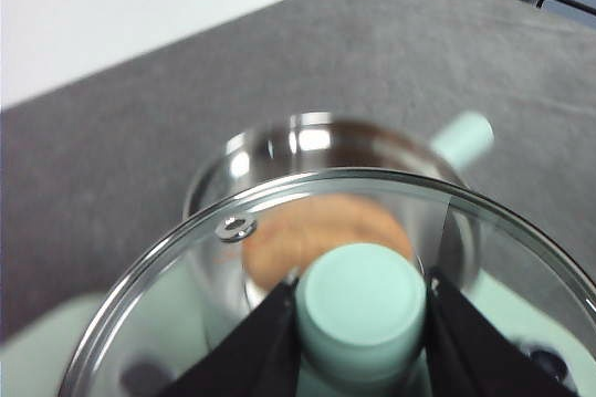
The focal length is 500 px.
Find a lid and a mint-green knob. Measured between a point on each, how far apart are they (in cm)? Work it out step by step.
Lid: at (205, 277), depth ≈ 16.9 cm
Mint-green knob: at (359, 296), depth ≈ 10.8 cm
Offset across the image ≈ 5.3 cm
Depth offset = 16.9 - 10.8 = 6.1 cm
Total distance = √(offset across the image² + depth offset²) = √(5.3² + 6.1²) = 8.1 cm
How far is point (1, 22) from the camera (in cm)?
47.0
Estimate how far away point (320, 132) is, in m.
0.32
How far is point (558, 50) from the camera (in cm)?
71.9
